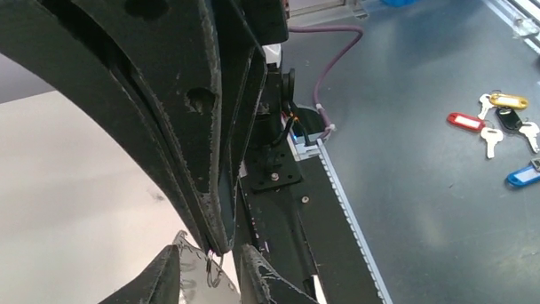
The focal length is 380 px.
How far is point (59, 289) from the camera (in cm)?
49.9
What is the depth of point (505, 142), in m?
0.514
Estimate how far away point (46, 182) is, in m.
0.608
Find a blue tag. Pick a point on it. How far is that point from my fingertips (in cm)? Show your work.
Where the fingertips would meet: pixel (209, 253), depth ≈ 14.9 cm
Blue tag: pixel (523, 177), depth ≈ 47.5 cm
Ahead = object depth - fingertip depth = 47.5 - 14.9 = 32.6 cm
Right of the fingertips ≈ 39.1 cm
Down from the fingertips ≈ -5.6 cm
Distance = √(ahead² + right² + down²) = √(32.6² + 39.1² + (-5.6)²) = 51.2 cm
